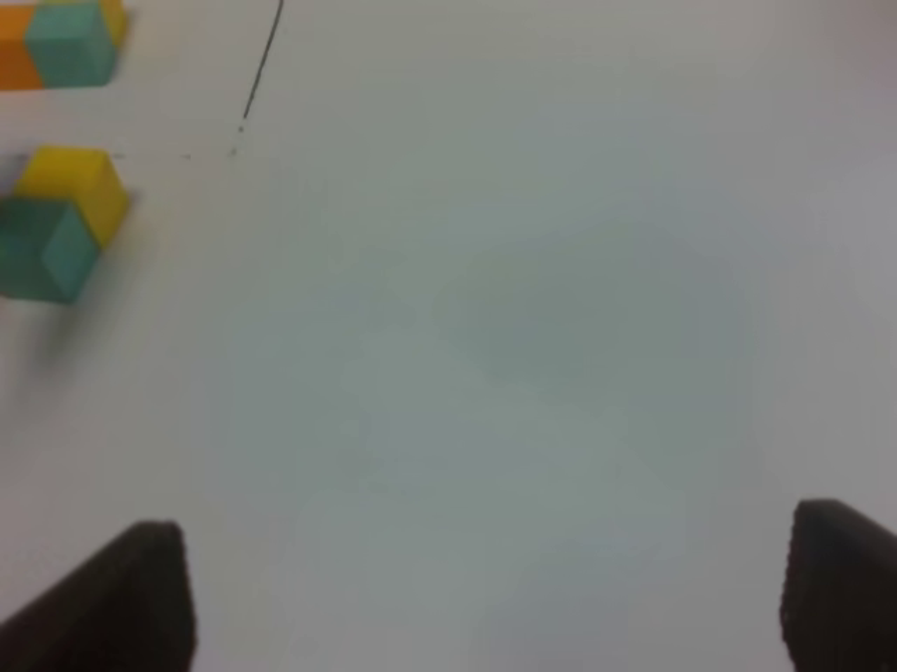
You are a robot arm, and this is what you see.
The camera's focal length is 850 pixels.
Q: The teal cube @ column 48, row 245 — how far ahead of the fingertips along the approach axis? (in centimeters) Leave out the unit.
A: 31.1
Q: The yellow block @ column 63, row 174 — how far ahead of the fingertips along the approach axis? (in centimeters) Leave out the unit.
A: 35.0
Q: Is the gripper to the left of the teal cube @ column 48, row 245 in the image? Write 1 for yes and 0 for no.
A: 0
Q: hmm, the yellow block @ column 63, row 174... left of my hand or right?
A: left
